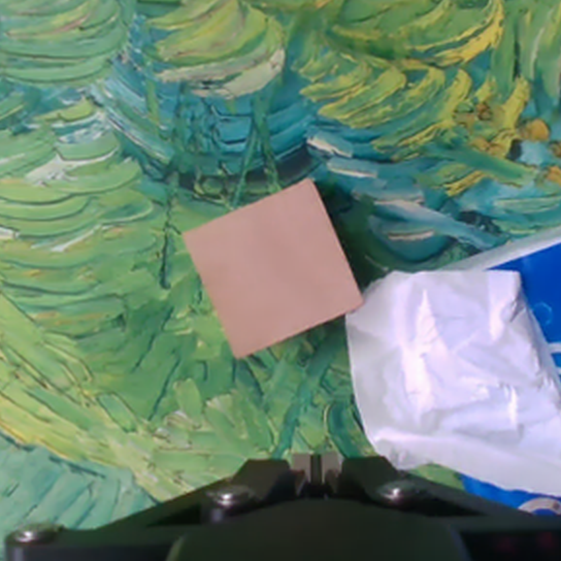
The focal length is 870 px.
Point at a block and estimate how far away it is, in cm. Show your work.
Position in the image: (268, 253)
Edges: (210, 296), (338, 241)
Apparent span = sqrt((338 - 210)^2 + (296 - 241)^2) = 139 px
True span: about 5.9 cm
Depth = focal length * true span / apparent span = 870 * 5.9 / 139 = 36.9 cm
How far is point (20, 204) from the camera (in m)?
0.420
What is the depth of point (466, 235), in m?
0.423
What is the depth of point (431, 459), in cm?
38.7
